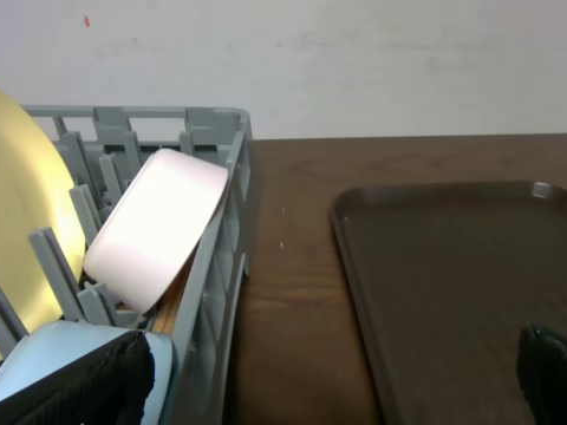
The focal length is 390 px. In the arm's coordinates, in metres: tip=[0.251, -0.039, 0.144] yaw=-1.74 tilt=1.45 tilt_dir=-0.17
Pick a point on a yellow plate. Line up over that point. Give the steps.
Yellow plate: at (10, 177)
Going straight down, the gripper lands: below the picture
Gap right in the picture ≈ -0.228 m
Gap up in the picture ≈ 0.184 m
Picture right, in the arm's axes = (cos(yaw), sin(yaw)) = (cos(-1.74), sin(-1.74)) = (-0.168, -0.986)
Picture up, in the arm's axes = (-sin(yaw), cos(yaw)) = (0.986, -0.168)
Move = gap right · picture right + gap up · picture up = -0.228 · (-0.168, -0.986) + 0.184 · (0.986, -0.168) = (0.220, 0.194) m
Target = tip + move = (0.251, -0.039) + (0.220, 0.194) = (0.471, 0.155) m
Distance to move = √(0.220² + 0.194²) = 0.293 m
Lined up already (within 0.02 m)? 0.293 ≥ 0.02, so no
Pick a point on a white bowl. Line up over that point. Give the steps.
White bowl: at (149, 235)
Going straight down, the gripper lands: below the picture
Gap right in the picture ≈ -0.102 m
Gap up in the picture ≈ 0.124 m
Picture right, in the arm's axes = (cos(yaw), sin(yaw)) = (cos(-1.74), sin(-1.74)) = (-0.168, -0.986)
Picture up, in the arm's axes = (-sin(yaw), cos(yaw)) = (0.986, -0.168)
Move = gap right · picture right + gap up · picture up = -0.102 · (-0.168, -0.986) + 0.124 · (0.986, -0.168) = (0.139, 0.080) m
Target = tip + move = (0.251, -0.039) + (0.139, 0.080) = (0.390, 0.041) m
Distance to move = √(0.139² + 0.080²) = 0.160 m
Lined up already (within 0.02 m)? 0.160 ≥ 0.02, so no
